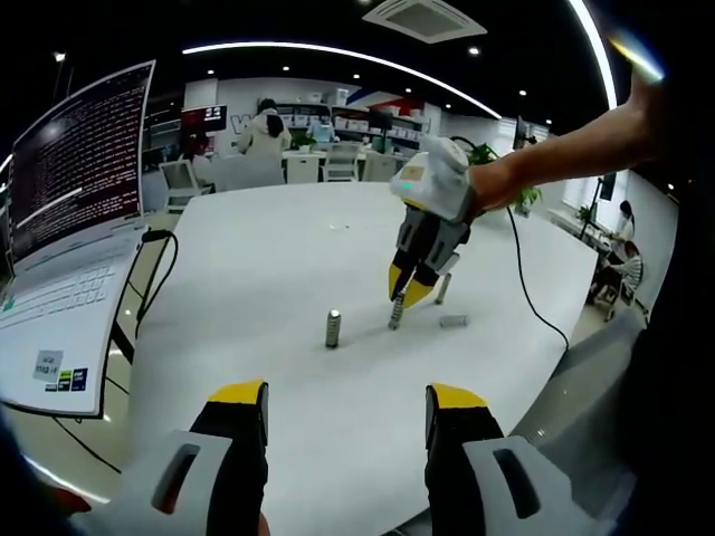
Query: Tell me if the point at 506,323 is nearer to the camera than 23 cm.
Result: no
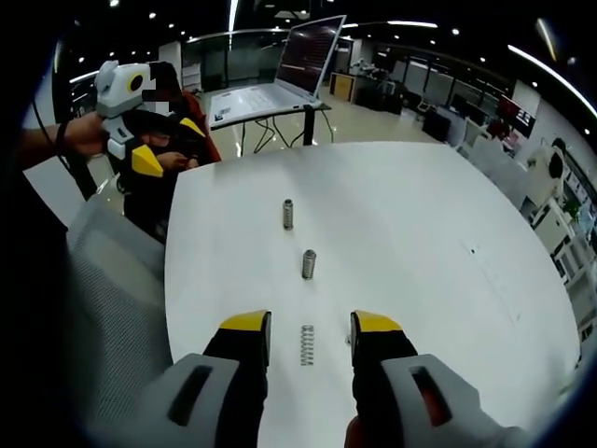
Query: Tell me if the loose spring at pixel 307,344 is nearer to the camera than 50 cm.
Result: yes
